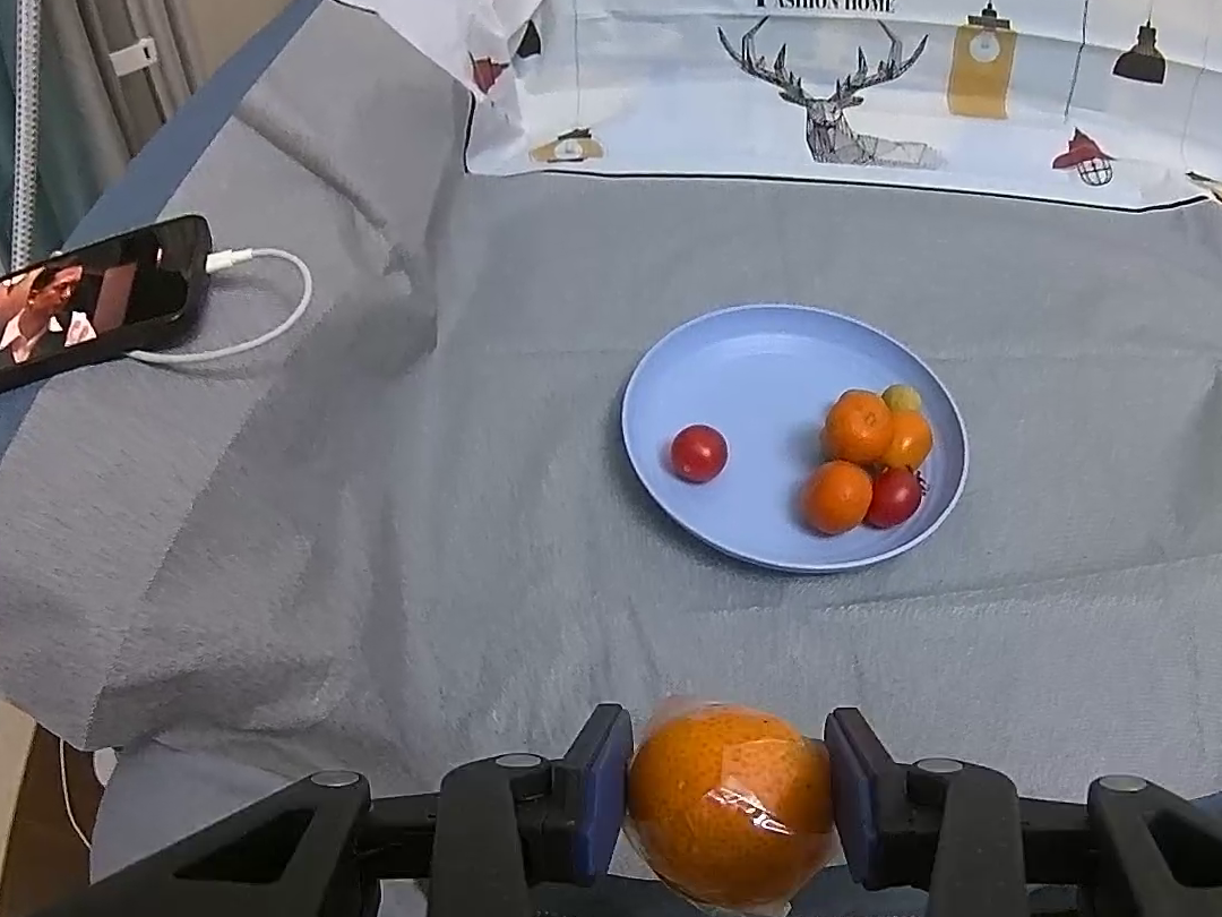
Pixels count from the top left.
With left and right reversed by mistake, which of the red tomato at pixel (x=698, y=454) or the phone would be picked as 'the one on the right'?
the phone
Which side of the red tomato at pixel (x=698, y=454) is the inner side, facing the phone, in the image, right or left?
left
Does `assert z(the red tomato at pixel (x=698, y=454)) >= z(the phone)` pass, with z the distance along the camera's optical axis?
yes
Which direction should the phone be pushed, toward the camera or away from the camera, so it ends up the same distance from the lens as the red tomato at pixel (x=698, y=454)?
away from the camera
